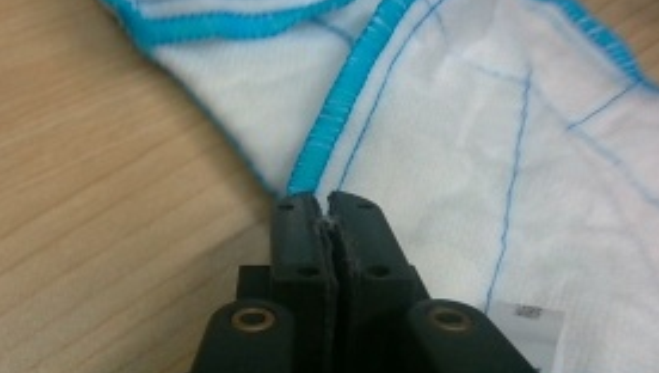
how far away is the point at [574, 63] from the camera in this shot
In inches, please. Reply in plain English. In camera coordinates, the point at [574, 63] has a depth of 7.2 inches.
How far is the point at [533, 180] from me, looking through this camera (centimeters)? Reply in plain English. The estimated depth of the point at [533, 180] from the camera is 14.9 centimeters.
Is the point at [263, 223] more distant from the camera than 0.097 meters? Yes.
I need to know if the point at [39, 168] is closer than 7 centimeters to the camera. No.
